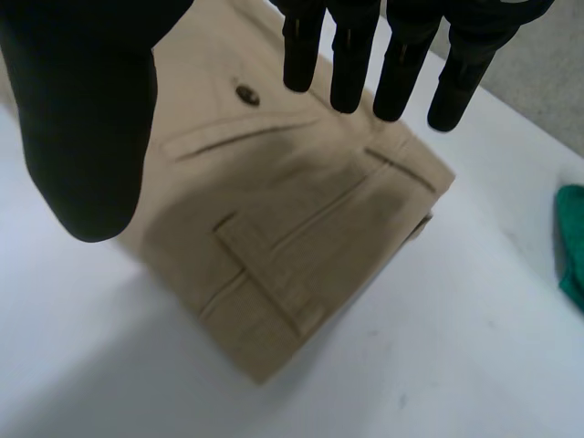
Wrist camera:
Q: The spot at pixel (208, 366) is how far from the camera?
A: 0.152 m
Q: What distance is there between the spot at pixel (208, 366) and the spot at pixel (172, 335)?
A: 0.021 m
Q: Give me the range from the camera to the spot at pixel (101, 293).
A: 0.154 m
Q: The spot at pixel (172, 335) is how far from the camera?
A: 0.154 m
